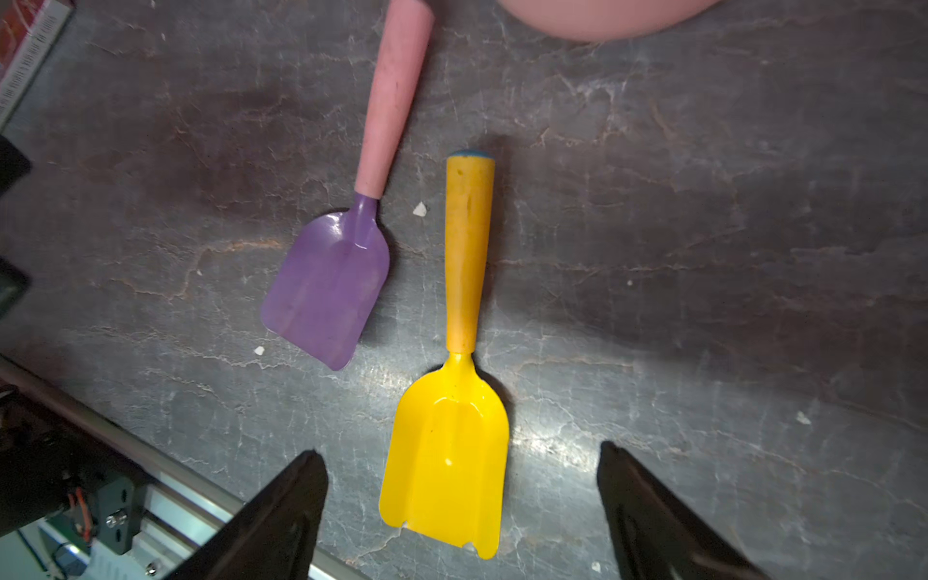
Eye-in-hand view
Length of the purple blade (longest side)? approximately 100mm
